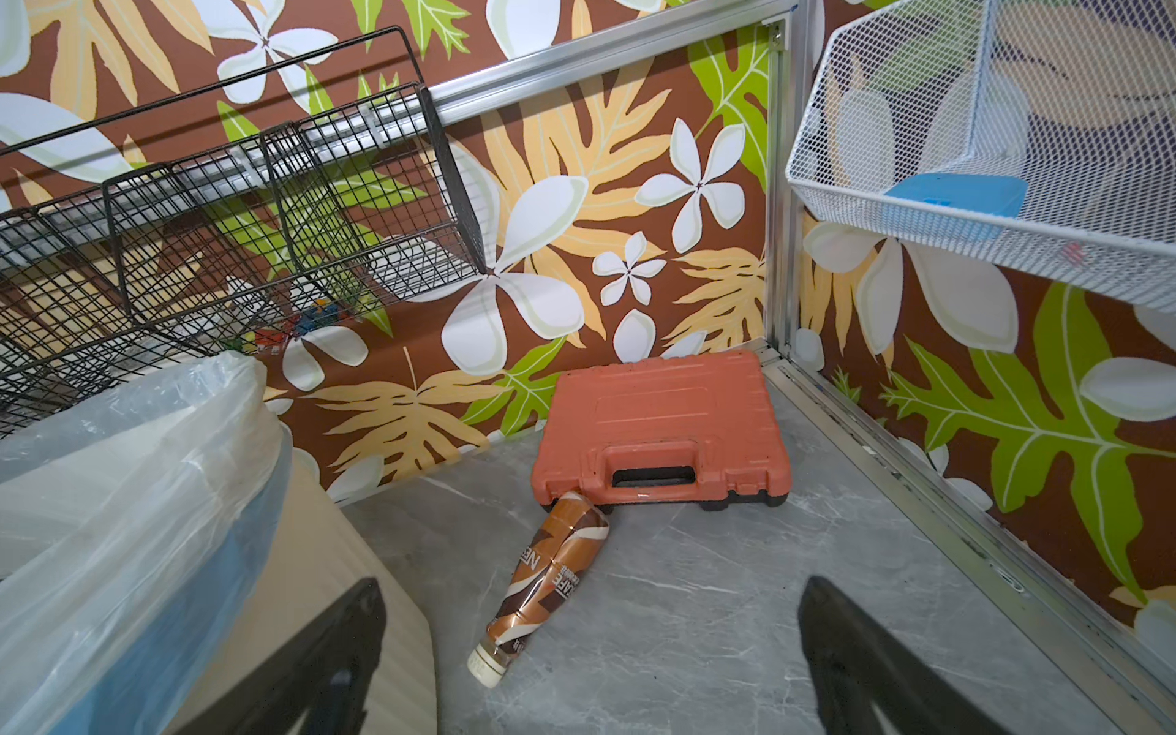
- How wide is the brown bottle, for grasping purposes in m?
- 0.051 meters
